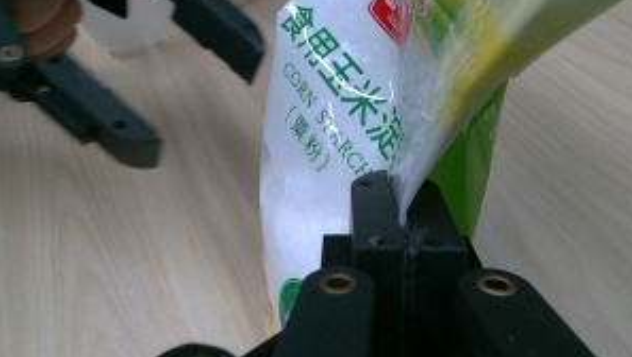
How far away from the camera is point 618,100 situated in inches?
9.12

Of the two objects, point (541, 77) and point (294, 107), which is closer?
point (294, 107)

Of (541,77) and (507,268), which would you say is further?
(541,77)

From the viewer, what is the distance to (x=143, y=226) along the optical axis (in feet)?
0.80

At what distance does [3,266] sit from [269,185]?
7.12 inches

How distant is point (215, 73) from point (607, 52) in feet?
0.78

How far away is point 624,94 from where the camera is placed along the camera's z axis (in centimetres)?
23.3

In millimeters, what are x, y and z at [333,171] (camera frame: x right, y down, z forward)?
(5, -2, 121)

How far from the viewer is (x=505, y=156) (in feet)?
0.74

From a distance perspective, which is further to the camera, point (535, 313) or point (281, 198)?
point (281, 198)

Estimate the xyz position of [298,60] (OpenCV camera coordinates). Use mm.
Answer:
(-5, -33, 131)

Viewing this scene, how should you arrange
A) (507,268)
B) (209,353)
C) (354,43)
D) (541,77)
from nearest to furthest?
(209,353), (354,43), (507,268), (541,77)

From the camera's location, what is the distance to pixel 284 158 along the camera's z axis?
13.9 centimetres

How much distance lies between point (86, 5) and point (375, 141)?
0.25 m

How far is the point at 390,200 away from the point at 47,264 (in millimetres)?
214

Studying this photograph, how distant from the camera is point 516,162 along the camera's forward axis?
22.2cm

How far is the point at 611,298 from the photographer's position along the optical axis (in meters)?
0.18

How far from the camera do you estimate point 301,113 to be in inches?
5.15

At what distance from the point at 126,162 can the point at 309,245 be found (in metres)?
0.06

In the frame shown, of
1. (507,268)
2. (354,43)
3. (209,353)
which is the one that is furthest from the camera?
(507,268)

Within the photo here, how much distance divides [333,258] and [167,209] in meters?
0.18

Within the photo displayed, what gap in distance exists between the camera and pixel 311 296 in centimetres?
6.9

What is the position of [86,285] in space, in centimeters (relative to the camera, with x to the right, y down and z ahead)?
(-11.0, 5.2, 22.9)
